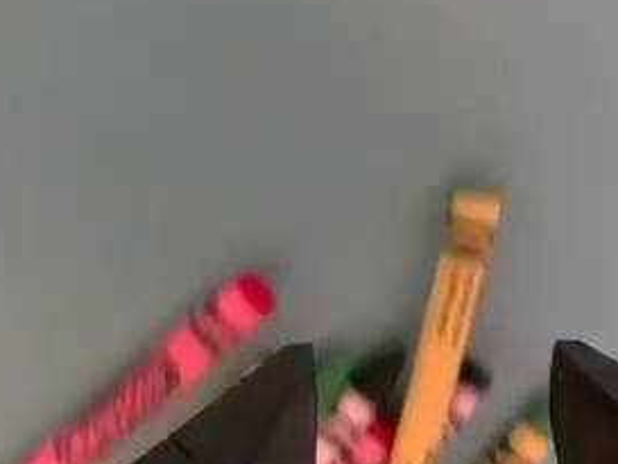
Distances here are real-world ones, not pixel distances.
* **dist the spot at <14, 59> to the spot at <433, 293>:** 7.7 centimeters.
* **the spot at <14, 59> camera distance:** 11.7 centimeters.
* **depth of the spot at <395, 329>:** 13.9 centimeters.
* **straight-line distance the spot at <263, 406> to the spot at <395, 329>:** 6.0 centimeters.
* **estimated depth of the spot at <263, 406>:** 8.4 centimeters.
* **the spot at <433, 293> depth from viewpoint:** 12.8 centimeters.
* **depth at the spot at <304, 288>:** 13.5 centimeters.
